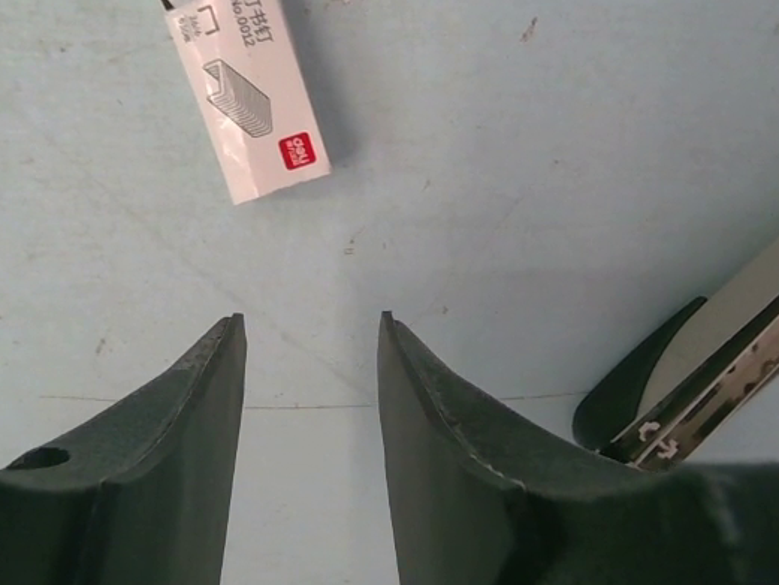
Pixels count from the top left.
> What's the remaining forward stroke to the stapler near [727, 343]?
In the pointing direction, the distance still to close between the jaws and the stapler near [727, 343] is 1.8 centimeters.
> Relative to my gripper, is the stapler near [727, 343] on the left or the right?
Measured against the claw, the stapler near [727, 343] lies right.
